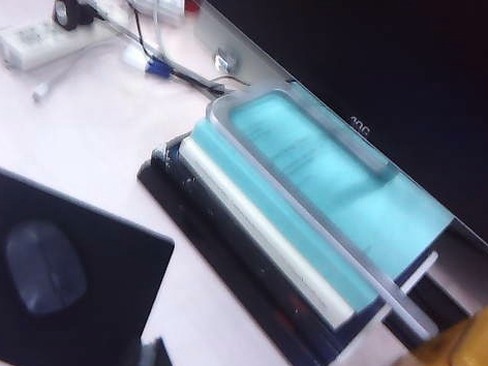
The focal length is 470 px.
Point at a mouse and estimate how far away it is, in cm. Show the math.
Position in the image: (43, 266)
Edge pixels: (24, 222), (62, 308)
Size in the image = sqrt((62 - 24)^2 + (308 - 222)^2) = 94 px
True size ≈ 9.3 cm
Distance from the camera = focal length * true size / size in the image = 470 * 9.3 / 94 = 46.5 cm
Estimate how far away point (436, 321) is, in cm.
52.4
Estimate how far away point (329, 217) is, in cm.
47.7
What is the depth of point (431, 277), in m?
0.57
